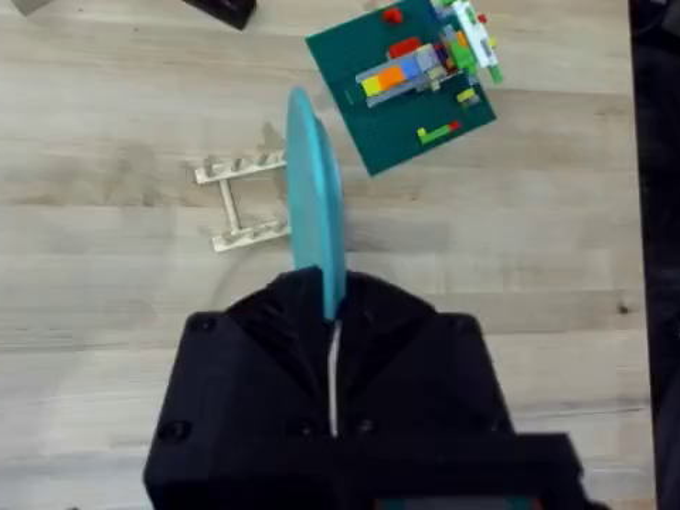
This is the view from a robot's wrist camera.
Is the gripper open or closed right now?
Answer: It's closed on a flat blue item.
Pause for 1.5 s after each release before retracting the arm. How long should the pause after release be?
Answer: 1.5 s
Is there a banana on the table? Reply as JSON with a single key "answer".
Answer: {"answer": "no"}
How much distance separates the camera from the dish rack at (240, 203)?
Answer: approximately 0.515 metres
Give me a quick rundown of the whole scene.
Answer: A wrist-type view looks down at a light wooden tabletop, with a black gripper holding a thin light-blue disc-like item. Beyond it are a small pale wooden rack with pegs and a dark green baseplate with colorful toy bricks on it.
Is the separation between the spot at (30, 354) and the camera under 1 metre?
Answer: yep
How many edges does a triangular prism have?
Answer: 9 edges
